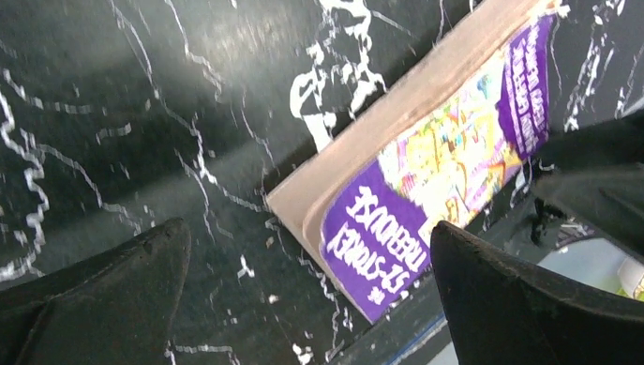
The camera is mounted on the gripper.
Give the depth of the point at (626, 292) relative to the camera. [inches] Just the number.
29.2

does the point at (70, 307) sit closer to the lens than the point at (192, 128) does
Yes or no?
Yes.

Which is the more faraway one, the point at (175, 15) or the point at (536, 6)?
point at (536, 6)

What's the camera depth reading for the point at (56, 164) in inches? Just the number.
5.8

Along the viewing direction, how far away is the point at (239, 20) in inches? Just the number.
6.5

